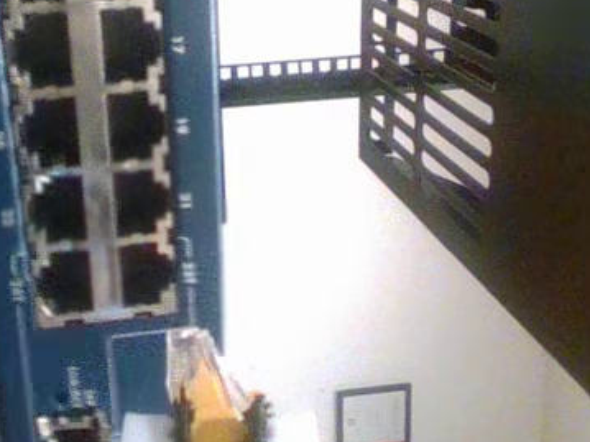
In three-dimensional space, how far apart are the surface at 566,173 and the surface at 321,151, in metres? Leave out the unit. 3.7
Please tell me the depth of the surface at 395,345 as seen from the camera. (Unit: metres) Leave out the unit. 4.6
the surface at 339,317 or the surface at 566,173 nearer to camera surface at 566,173
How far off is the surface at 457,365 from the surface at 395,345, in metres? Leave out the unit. 0.4
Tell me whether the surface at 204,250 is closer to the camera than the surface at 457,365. yes
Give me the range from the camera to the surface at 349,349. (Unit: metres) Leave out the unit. 4.5
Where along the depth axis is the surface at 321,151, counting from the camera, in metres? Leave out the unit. 4.0
